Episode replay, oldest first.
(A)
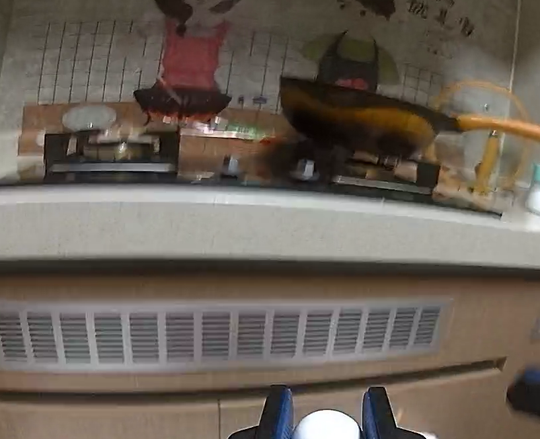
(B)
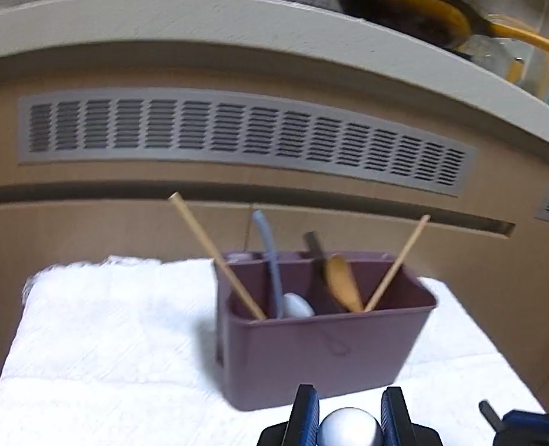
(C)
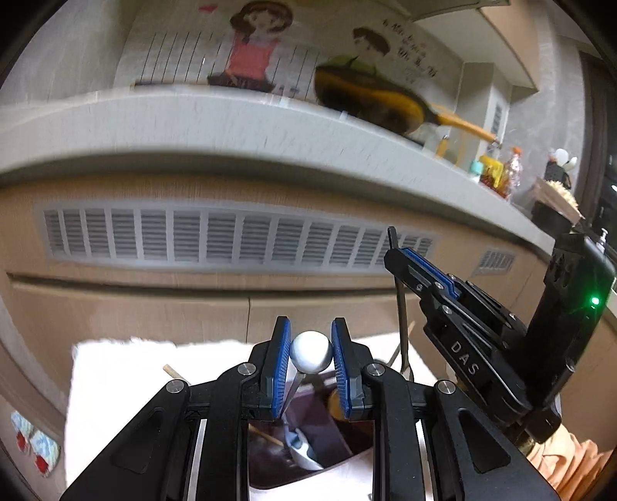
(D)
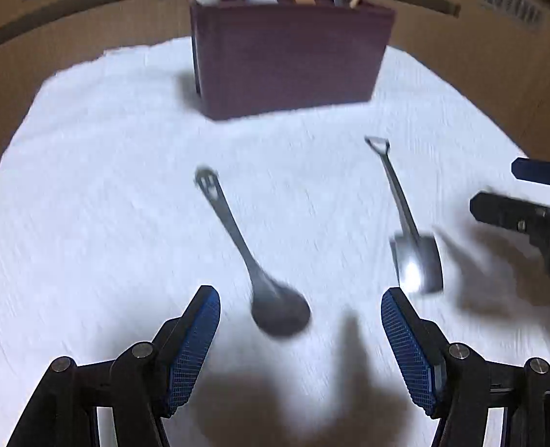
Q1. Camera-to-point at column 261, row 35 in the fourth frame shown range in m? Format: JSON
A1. {"value_m": 0.197}

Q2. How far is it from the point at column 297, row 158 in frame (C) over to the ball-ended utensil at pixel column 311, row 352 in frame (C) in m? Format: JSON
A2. {"value_m": 0.166}

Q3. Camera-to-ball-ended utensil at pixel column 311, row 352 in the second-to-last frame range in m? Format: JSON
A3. {"value_m": 0.101}

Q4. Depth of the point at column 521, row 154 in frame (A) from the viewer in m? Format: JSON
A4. {"value_m": 1.008}

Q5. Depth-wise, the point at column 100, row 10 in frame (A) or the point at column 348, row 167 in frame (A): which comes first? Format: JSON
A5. {"value": "point at column 348, row 167 in frame (A)"}

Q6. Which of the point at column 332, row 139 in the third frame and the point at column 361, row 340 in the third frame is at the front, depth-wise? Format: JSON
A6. {"value": "point at column 332, row 139 in the third frame"}

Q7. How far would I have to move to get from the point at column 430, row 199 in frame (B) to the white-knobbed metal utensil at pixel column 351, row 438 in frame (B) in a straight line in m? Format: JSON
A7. {"value_m": 0.450}

